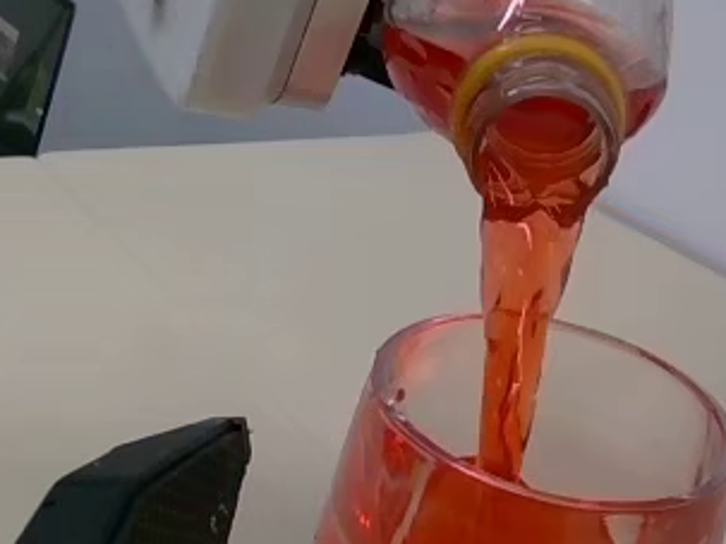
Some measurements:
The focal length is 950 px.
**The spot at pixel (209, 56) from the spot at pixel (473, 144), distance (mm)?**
45 millimetres.

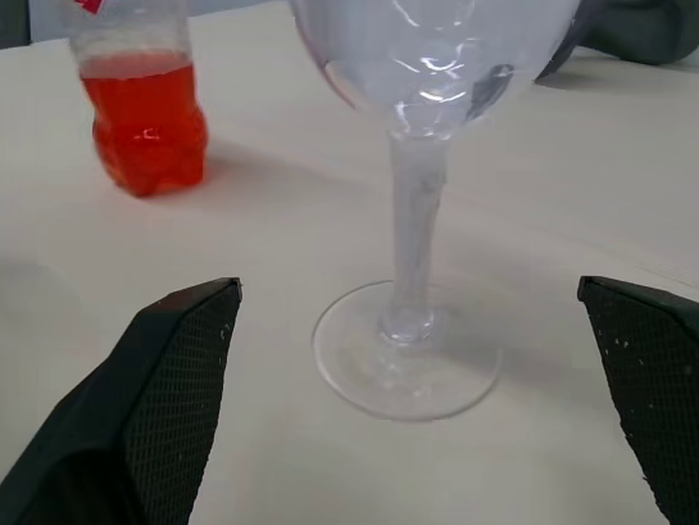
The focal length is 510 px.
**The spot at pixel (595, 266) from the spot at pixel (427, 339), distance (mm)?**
103 millimetres.

